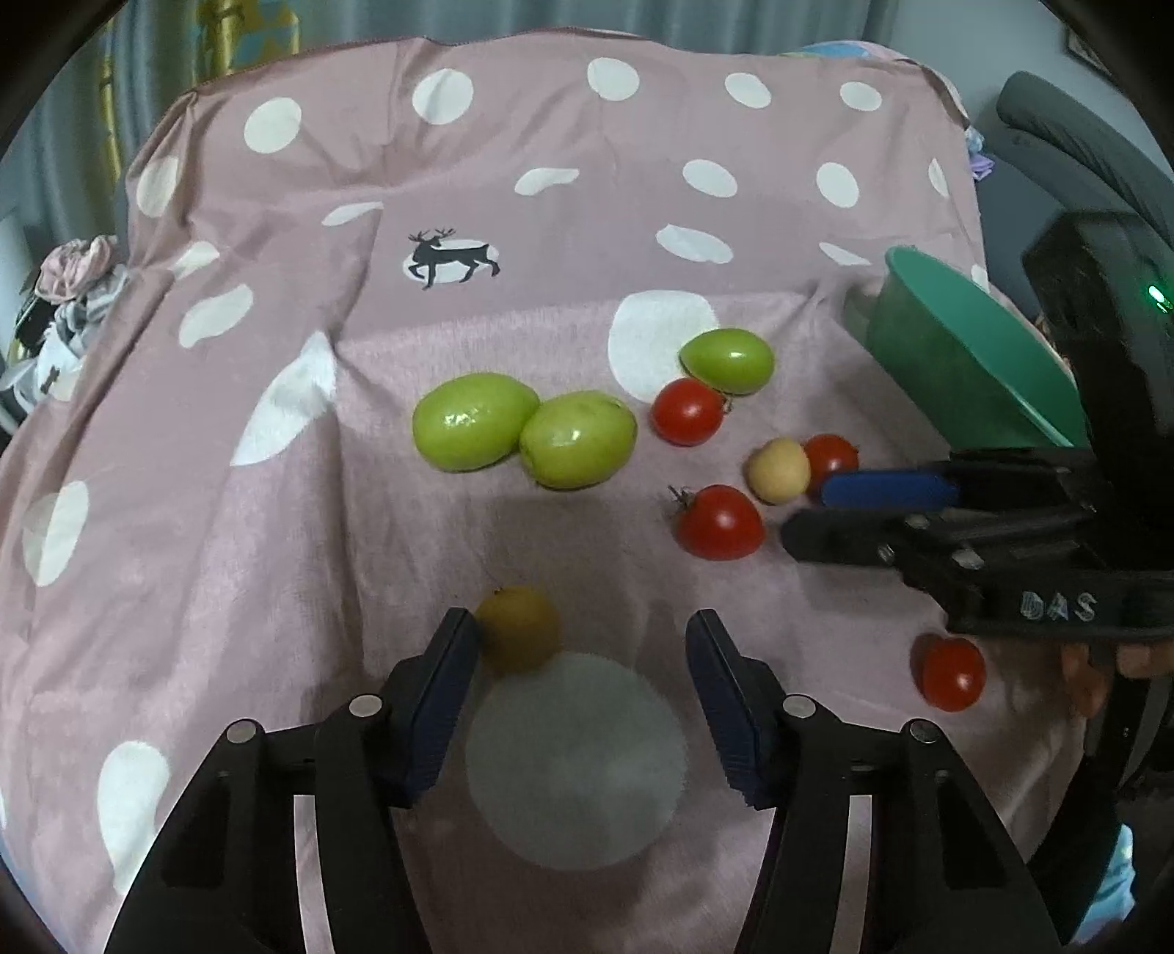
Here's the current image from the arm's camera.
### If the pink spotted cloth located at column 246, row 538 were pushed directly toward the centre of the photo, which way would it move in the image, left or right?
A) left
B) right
B) right

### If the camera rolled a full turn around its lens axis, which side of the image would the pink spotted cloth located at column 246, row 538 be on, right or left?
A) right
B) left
B) left

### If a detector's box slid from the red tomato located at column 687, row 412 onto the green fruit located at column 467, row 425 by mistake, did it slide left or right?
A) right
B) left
B) left

